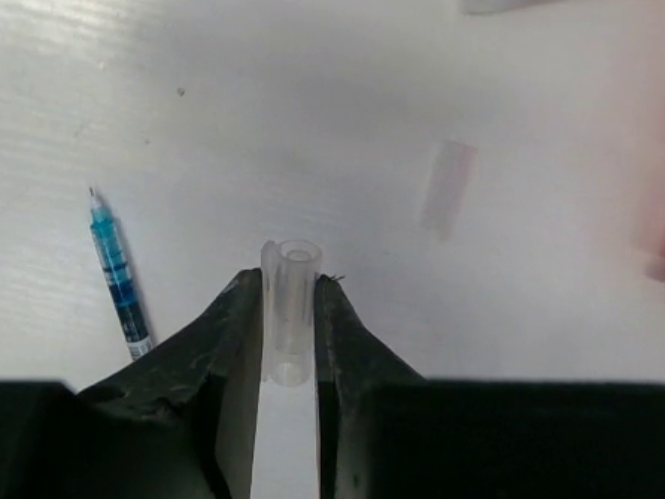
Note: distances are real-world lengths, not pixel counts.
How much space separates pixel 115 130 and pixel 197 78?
0.118 ft

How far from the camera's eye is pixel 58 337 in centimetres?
23.2

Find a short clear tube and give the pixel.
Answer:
(288, 304)

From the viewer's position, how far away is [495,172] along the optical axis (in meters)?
0.260

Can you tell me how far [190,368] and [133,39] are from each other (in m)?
0.158

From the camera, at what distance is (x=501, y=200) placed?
0.265 m

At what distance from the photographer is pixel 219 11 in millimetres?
207

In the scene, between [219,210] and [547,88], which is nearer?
[219,210]

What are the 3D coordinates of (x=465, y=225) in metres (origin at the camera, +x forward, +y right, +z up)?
(0.264, 0.060, 0.011)

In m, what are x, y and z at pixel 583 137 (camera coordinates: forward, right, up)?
(0.266, 0.114, 0.051)

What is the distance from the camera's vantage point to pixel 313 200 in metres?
0.241

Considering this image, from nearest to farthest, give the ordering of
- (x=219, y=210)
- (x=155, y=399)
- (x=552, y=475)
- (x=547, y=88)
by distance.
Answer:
(x=552, y=475), (x=155, y=399), (x=219, y=210), (x=547, y=88)

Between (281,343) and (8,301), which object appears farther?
(8,301)

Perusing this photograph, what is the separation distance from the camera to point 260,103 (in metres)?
0.222

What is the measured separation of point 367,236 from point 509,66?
93 millimetres

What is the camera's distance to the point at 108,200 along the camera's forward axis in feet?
0.720

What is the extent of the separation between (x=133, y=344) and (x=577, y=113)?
21.5 centimetres

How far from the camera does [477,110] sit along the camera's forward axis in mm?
248
